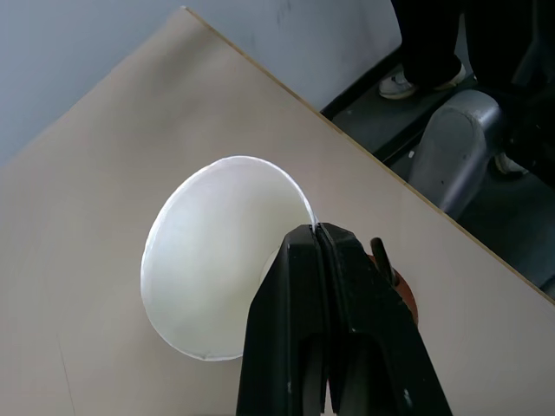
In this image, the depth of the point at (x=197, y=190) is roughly 5.3 in.
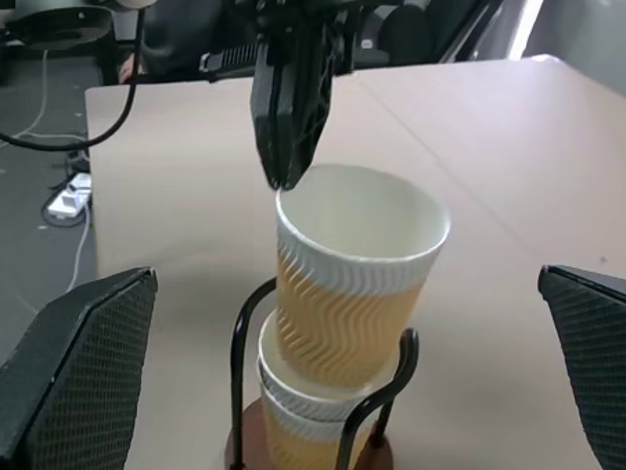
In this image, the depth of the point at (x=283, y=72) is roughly 9.8 in.
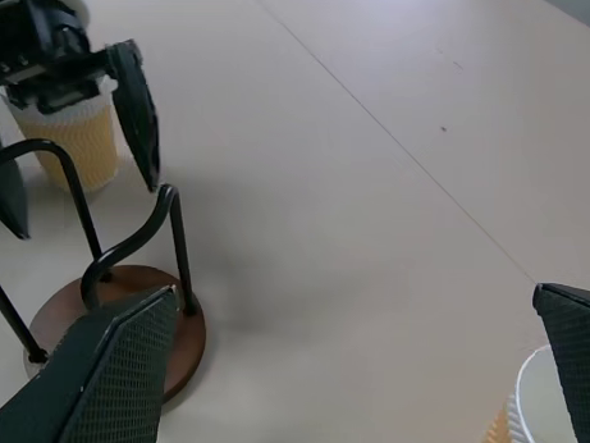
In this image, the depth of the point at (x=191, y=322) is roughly 12.3 in.
